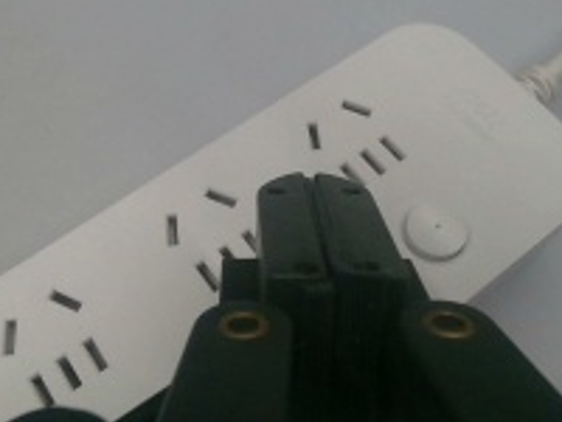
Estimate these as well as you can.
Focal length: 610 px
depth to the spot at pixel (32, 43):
0.20 m
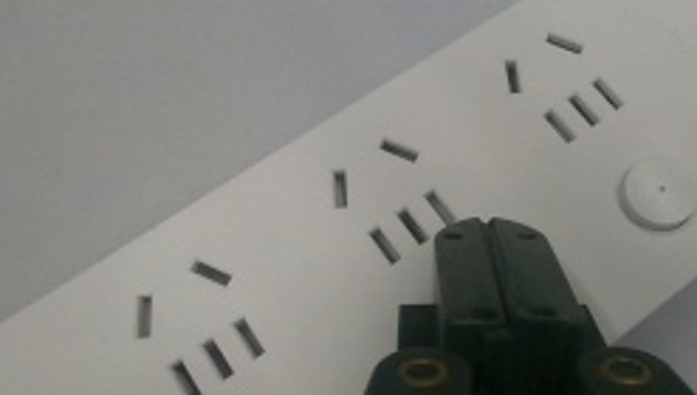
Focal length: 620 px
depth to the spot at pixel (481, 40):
0.13 m
